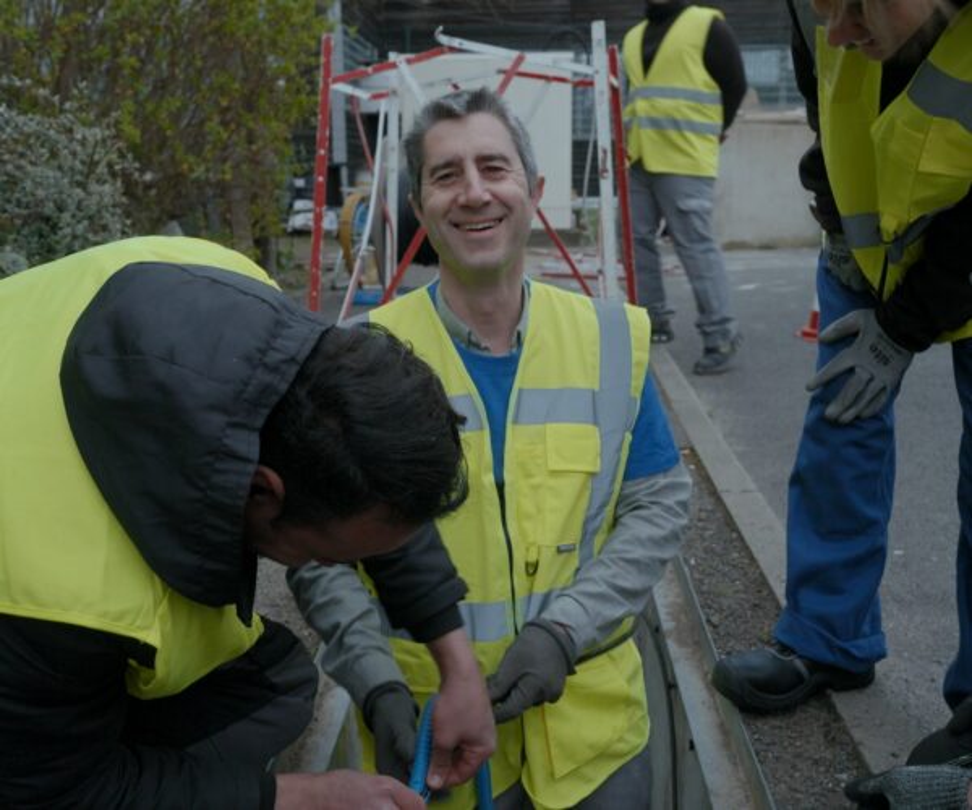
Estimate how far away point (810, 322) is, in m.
7.215
